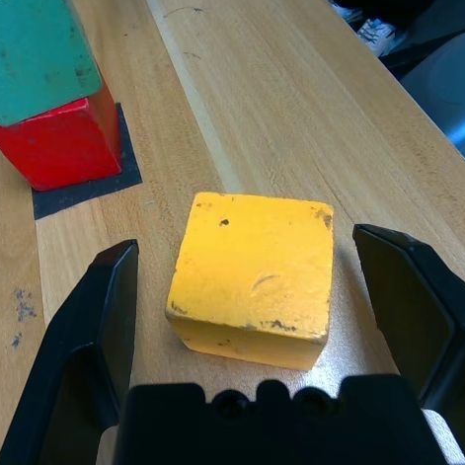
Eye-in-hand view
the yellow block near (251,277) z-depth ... 10.2 cm
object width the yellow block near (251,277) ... 4.1 cm
